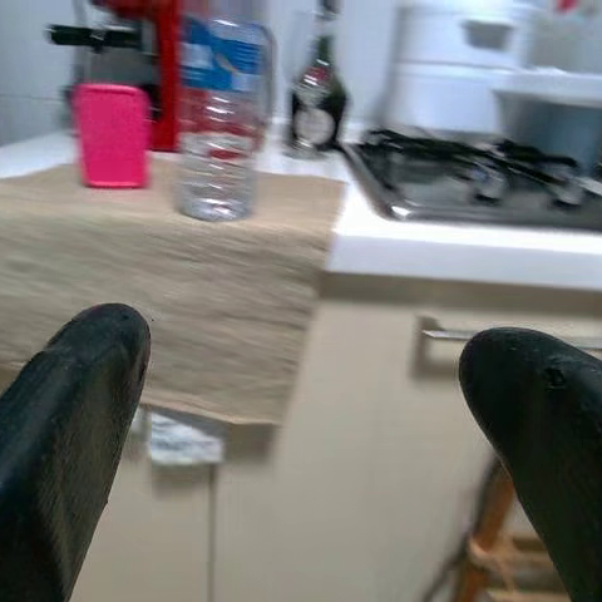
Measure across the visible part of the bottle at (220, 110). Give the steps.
Physical size ≈ 5.7 cm
Edges: (181, 109), (258, 111)
Size in pixels = √((258 - 181)² + (111 - 109)²) = 77 px
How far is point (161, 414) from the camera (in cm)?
47.0
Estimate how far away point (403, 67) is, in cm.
69.6
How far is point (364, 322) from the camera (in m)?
0.45
